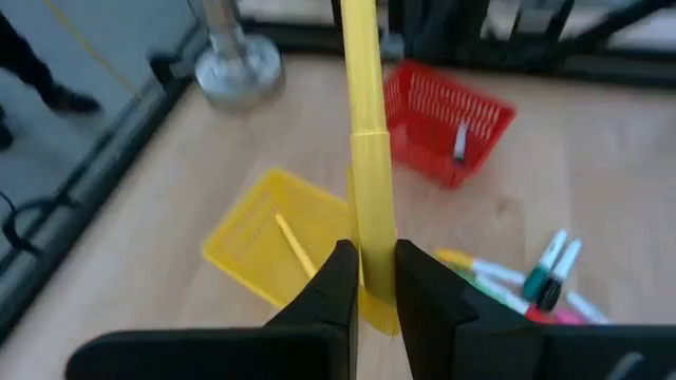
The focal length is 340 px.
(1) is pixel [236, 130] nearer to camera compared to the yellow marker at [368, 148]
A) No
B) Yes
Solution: A)
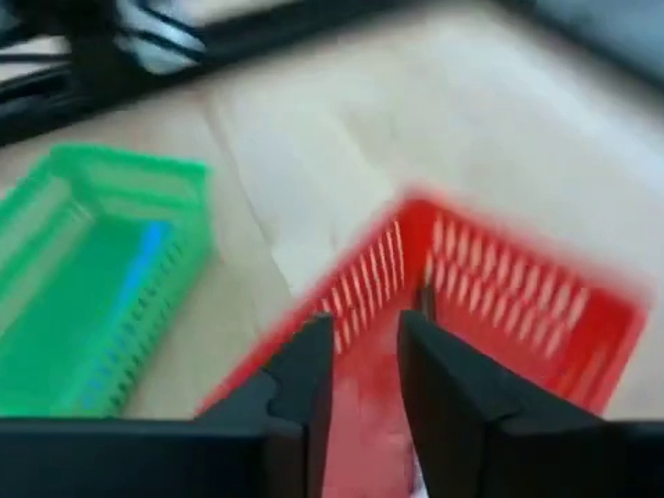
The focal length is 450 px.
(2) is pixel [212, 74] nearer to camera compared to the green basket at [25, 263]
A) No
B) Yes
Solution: A)
